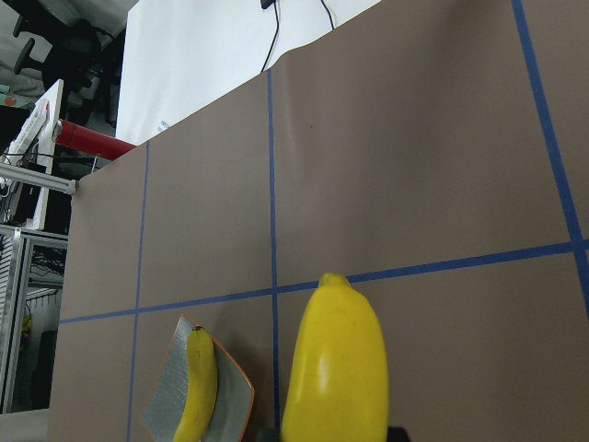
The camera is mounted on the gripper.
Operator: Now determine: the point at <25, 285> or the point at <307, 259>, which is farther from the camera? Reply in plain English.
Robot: It would be the point at <25, 285>.
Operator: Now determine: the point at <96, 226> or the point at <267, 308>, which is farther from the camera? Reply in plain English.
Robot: It would be the point at <96, 226>.
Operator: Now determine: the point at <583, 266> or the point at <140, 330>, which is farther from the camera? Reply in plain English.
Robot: It would be the point at <140, 330>.
